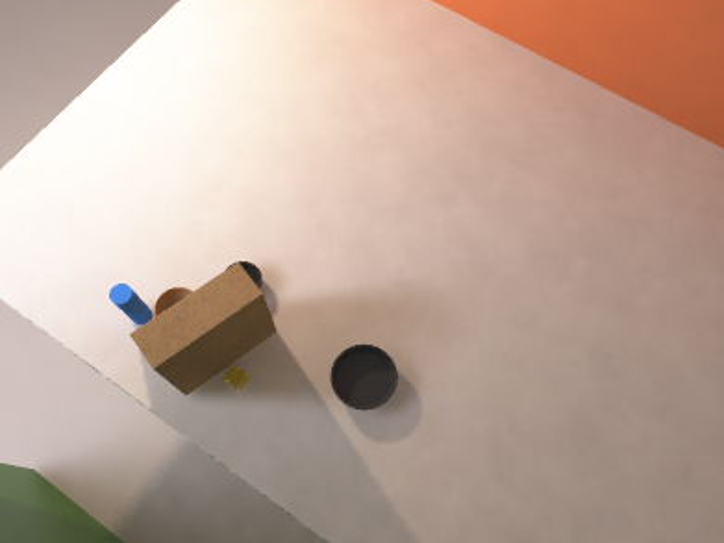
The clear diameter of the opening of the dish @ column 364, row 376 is 8.1 centimeters.
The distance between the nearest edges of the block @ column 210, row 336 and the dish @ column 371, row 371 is 9.1 centimeters.
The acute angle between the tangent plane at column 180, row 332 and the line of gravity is 90 degrees.
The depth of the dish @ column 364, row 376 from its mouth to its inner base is 1.6 centimeters.
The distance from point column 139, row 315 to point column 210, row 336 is 15.7 centimeters.
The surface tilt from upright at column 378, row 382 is 89 degrees.
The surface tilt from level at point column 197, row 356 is 90 degrees.
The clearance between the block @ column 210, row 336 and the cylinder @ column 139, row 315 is 6.6 centimeters.
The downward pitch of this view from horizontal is 65 degrees.
